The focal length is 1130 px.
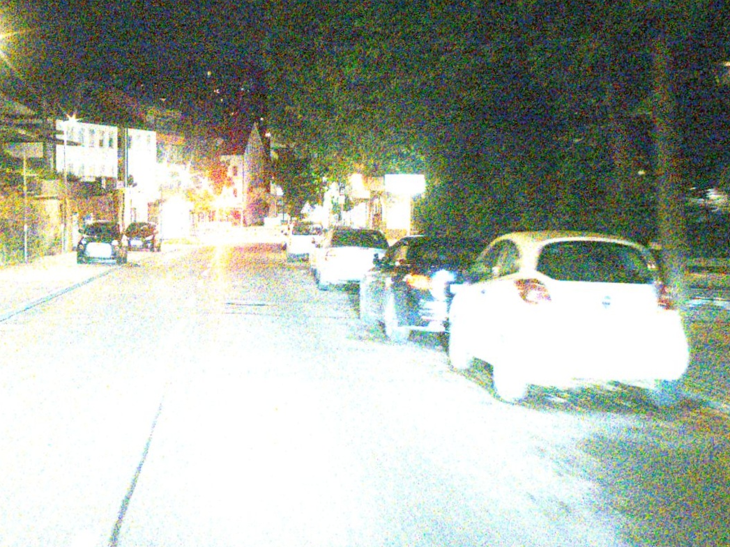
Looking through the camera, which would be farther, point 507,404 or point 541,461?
point 507,404

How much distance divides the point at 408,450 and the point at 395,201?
40.5 m

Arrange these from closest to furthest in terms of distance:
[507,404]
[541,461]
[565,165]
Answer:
[541,461] < [507,404] < [565,165]

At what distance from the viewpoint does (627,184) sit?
2043 cm

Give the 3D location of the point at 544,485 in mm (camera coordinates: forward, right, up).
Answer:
(7060, 1087, -1227)

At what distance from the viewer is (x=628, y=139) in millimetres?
20423

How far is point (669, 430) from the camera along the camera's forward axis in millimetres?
9346

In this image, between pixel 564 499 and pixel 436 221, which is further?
pixel 436 221

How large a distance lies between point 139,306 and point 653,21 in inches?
450

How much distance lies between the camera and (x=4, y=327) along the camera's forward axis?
1719 centimetres

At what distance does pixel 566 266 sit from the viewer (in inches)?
401

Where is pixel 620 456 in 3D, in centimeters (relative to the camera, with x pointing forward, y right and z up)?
(805, 176, -120)

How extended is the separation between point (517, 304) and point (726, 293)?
310 inches

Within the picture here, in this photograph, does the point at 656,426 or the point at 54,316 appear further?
the point at 54,316

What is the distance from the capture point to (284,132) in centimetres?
4270

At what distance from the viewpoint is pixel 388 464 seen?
7.50m

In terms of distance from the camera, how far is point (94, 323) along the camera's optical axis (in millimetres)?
17590

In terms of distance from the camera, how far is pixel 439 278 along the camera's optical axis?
14.6m

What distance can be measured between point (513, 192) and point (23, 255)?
1965 centimetres

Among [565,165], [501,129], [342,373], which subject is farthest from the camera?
[501,129]

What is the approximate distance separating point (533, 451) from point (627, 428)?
1.52 m

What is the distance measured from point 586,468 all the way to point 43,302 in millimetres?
16098

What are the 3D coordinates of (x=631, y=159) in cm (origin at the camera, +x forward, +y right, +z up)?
(2042, 469, 192)
